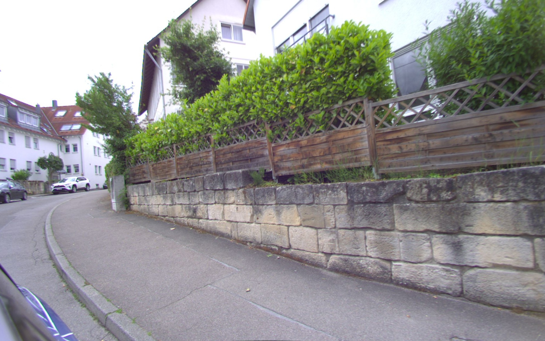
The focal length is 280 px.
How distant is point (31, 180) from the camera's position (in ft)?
104

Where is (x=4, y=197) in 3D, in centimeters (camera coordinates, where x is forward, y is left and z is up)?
(1775, 1650, -168)

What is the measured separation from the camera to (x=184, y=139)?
699 cm

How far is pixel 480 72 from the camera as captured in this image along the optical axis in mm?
2935

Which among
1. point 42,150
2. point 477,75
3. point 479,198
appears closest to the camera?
point 479,198

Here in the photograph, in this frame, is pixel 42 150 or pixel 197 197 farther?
pixel 42 150

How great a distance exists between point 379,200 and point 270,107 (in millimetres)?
2382

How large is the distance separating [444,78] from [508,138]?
1172 millimetres

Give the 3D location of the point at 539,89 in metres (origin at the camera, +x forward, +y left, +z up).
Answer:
(2.71, -2.60, 0.74)

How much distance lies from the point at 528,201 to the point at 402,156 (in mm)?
1248

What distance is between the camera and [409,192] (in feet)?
9.47

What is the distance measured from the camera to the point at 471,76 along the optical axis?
3265 mm

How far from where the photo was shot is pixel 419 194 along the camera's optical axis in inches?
112

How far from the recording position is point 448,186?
2.69 m

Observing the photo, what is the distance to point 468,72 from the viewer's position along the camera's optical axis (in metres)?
3.28

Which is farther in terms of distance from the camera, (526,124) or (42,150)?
(42,150)

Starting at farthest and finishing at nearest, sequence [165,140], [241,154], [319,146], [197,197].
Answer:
[165,140] → [197,197] → [241,154] → [319,146]

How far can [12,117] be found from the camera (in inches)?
1214

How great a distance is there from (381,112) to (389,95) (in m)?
0.56

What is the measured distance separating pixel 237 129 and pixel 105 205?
27.2ft

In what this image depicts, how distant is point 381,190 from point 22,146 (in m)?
39.6

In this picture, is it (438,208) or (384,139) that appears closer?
(438,208)

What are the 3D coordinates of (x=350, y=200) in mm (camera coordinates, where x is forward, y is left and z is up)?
(3284, -959, -348)
